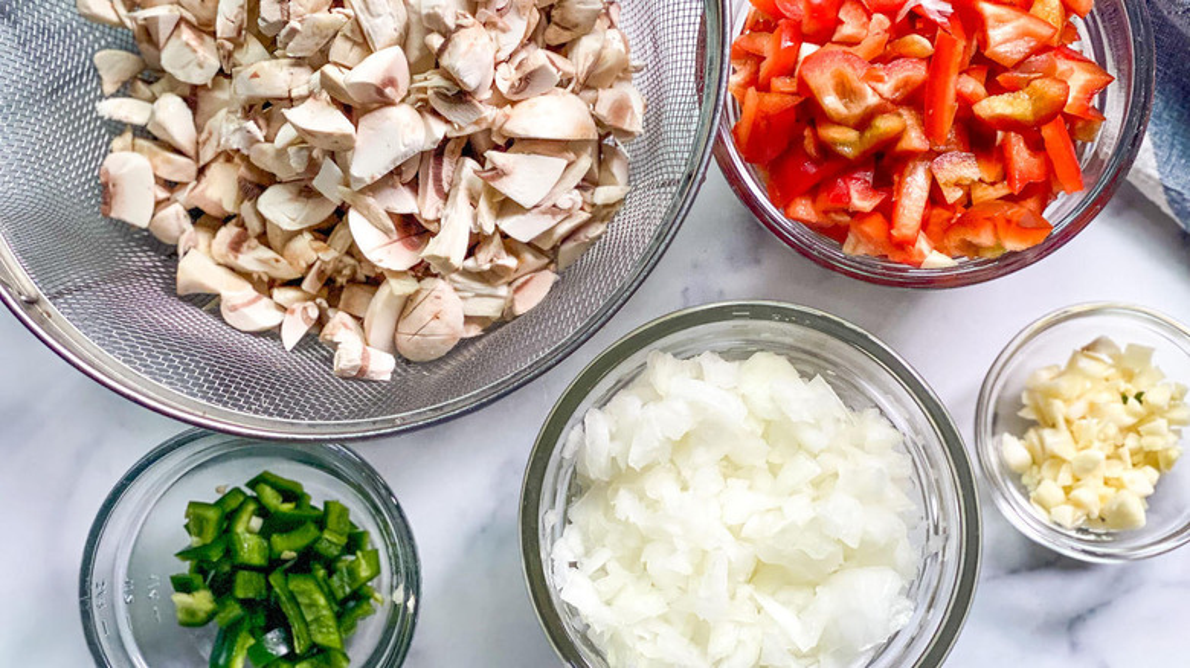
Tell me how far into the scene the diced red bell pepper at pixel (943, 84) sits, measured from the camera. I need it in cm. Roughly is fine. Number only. 48
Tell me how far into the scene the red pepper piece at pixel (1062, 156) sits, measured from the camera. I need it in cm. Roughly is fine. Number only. 49
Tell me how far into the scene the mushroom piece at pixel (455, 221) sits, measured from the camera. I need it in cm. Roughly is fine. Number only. 48
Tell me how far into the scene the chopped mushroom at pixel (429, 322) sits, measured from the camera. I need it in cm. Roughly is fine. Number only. 49
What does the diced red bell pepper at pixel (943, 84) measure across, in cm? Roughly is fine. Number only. 1
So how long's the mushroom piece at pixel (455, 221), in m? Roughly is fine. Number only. 0.04
